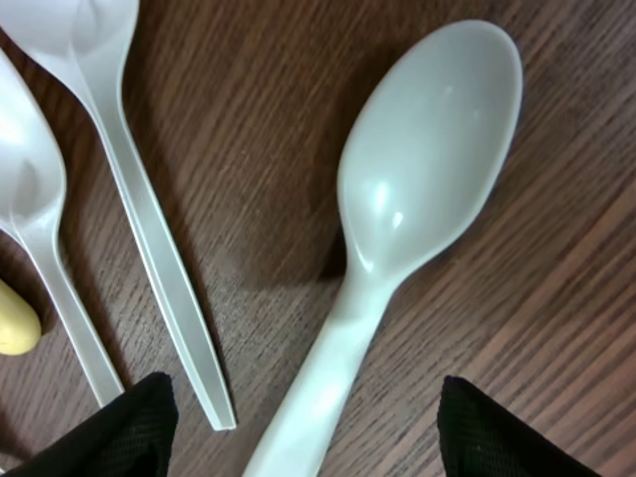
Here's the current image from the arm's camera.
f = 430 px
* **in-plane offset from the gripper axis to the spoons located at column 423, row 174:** right 1 inch and up 2 inches
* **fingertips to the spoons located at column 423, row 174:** 2 inches
